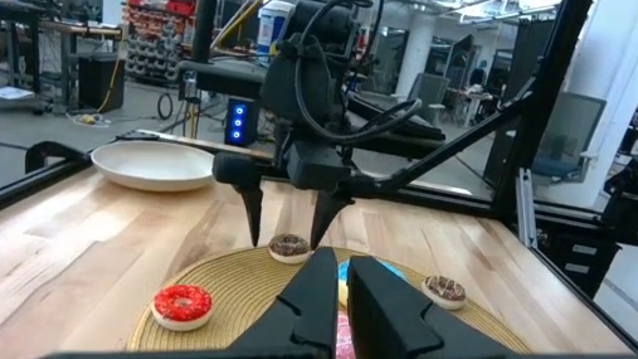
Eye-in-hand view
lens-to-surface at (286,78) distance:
14.6 inches.
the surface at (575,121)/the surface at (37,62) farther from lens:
The surface at (37,62).
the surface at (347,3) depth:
15.3 inches.
